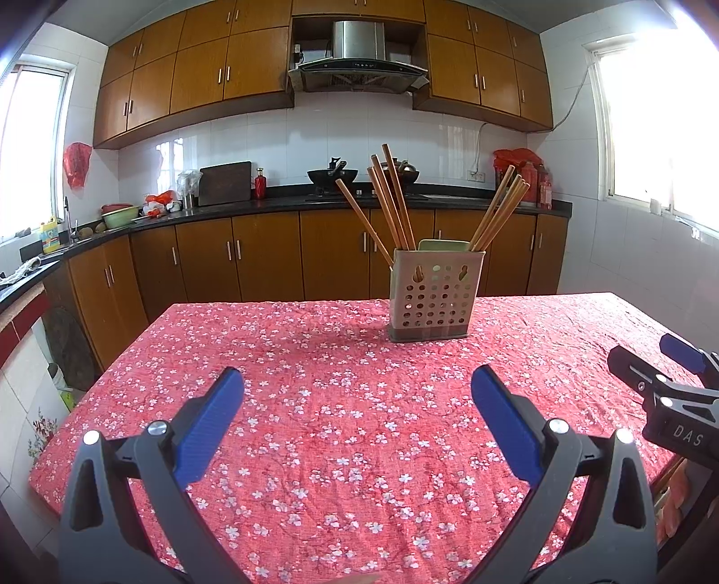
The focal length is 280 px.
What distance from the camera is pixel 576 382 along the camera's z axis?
28.7cm

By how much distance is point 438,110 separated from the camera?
1.692 metres

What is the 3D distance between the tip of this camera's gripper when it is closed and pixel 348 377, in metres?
0.219

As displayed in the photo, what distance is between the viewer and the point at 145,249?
1329mm

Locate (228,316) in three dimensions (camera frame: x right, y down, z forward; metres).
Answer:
(-0.244, 0.044, 0.478)

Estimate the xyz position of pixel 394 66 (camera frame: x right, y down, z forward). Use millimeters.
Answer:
(214, -1363, 1236)

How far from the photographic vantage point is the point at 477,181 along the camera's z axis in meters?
2.002

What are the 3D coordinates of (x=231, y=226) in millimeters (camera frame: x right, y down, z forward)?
(-696, -367, 1371)

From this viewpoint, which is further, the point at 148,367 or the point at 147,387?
the point at 148,367

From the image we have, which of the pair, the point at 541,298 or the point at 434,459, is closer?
the point at 434,459

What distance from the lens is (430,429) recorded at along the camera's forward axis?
0.833 feet

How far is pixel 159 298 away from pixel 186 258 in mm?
373

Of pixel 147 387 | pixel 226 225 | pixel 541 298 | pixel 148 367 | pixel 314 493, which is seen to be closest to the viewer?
pixel 314 493

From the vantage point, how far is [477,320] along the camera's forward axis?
470mm

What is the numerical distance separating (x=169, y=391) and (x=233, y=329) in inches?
6.75

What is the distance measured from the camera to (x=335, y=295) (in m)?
1.608

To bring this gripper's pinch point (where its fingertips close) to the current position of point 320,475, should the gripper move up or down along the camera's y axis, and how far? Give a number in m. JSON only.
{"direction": "down", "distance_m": 0.125}

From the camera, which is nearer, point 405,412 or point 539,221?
point 405,412

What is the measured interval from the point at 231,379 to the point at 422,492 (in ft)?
0.623

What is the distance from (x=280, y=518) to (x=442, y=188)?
7.257ft

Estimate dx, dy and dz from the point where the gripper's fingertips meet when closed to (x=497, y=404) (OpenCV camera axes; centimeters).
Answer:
(5.1, 0.6, -4.4)

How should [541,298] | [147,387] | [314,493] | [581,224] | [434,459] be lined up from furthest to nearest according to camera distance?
[581,224], [541,298], [147,387], [434,459], [314,493]

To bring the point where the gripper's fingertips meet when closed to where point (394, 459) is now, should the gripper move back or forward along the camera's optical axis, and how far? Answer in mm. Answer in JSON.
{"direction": "forward", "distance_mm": 90}

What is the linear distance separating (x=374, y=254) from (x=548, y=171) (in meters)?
1.703

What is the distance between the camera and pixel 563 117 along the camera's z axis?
4.503ft

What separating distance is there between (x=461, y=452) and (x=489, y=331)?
10.38 inches

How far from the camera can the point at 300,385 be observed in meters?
0.319
